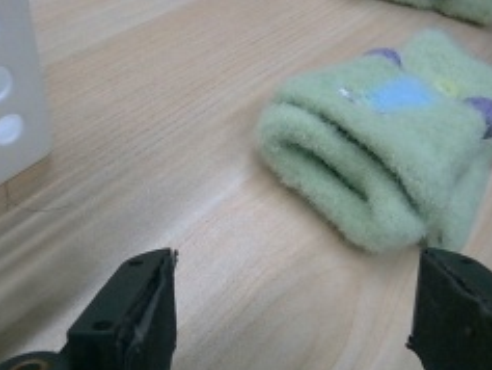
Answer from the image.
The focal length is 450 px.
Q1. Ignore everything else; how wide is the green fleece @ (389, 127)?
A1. approximately 3.1 in

